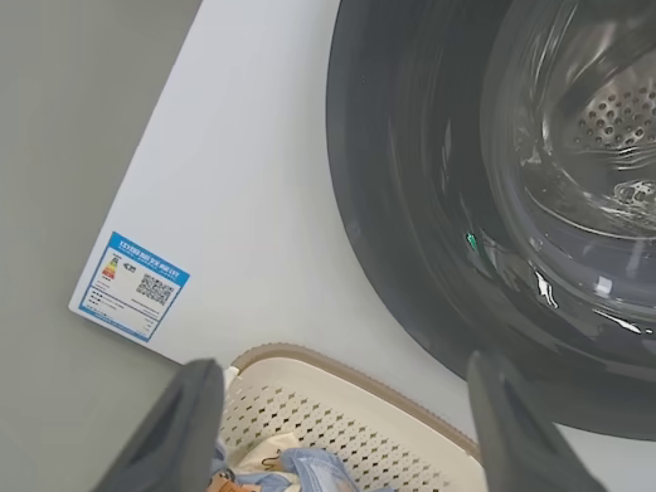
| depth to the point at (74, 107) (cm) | 71.9 |
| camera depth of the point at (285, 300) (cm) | 49.4 |
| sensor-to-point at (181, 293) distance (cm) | 50.8 |
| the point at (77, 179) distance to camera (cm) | 66.1 |
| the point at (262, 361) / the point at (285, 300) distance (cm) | 5.1 |
